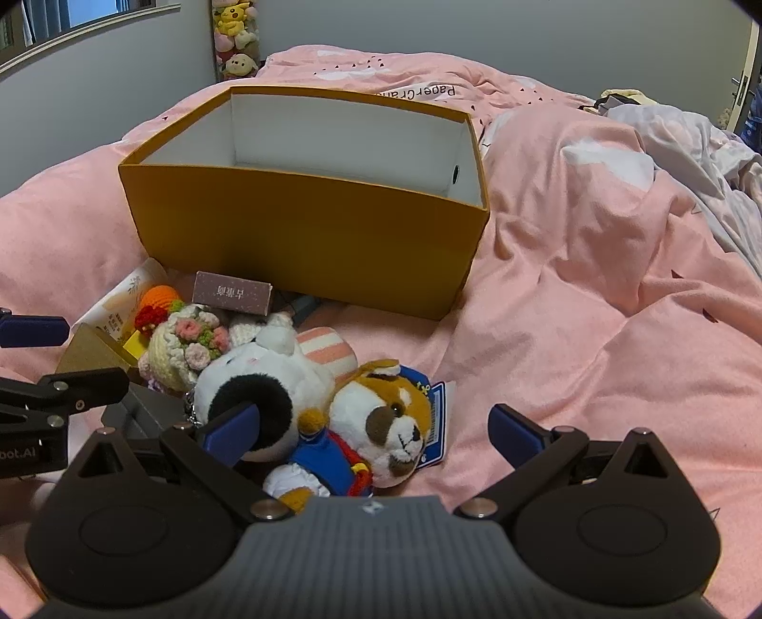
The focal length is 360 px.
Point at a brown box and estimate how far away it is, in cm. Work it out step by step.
Position in the image: (213, 289)
Edge pixels: (229, 309), (235, 277)
Size in pixels = √((235 − 229)² + (309 − 277)²) = 33 px
True size ≈ 2.3 cm
Distance = focal length × true size ÷ size in pixels = 360 × 2.3 ÷ 33 = 25.1 cm
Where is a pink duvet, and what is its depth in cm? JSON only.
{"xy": [604, 314], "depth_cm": 22.6}
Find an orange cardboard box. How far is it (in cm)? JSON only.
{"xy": [332, 194], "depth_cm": 22.2}
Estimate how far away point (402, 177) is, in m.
0.424
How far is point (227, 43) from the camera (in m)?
1.379
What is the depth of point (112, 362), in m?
0.208
